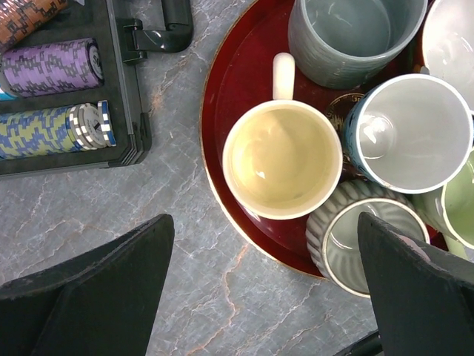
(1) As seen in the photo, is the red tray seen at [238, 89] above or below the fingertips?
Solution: The red tray seen at [238, 89] appears above the fingertips in the photo.
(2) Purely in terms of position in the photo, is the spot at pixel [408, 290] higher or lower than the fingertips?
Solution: The spot at pixel [408, 290] is lower in the photo.
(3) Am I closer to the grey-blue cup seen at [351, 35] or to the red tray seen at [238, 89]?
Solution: That would be the red tray.
